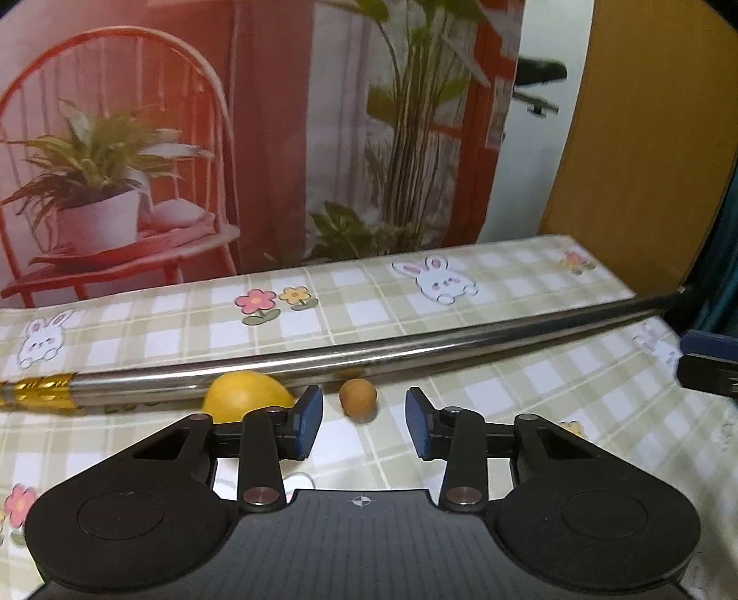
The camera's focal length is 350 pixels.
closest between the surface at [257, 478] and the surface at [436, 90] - The surface at [257, 478].
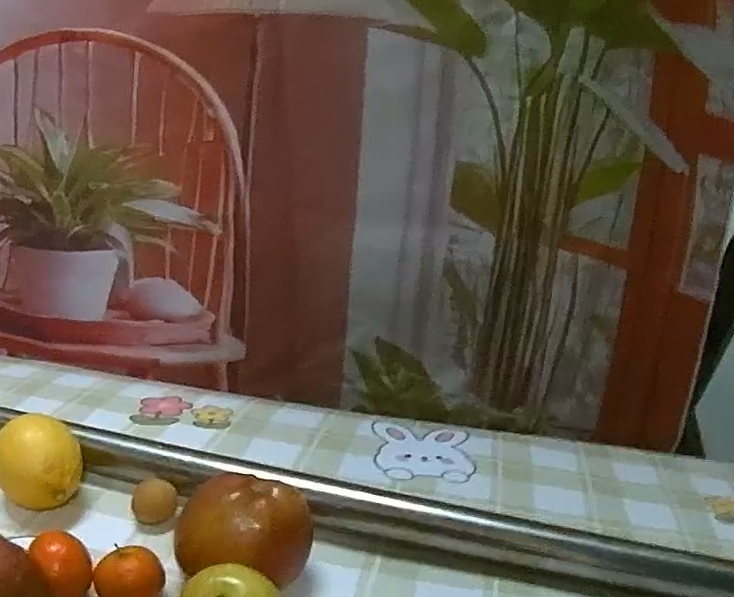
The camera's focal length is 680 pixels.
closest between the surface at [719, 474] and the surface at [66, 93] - The surface at [719, 474].
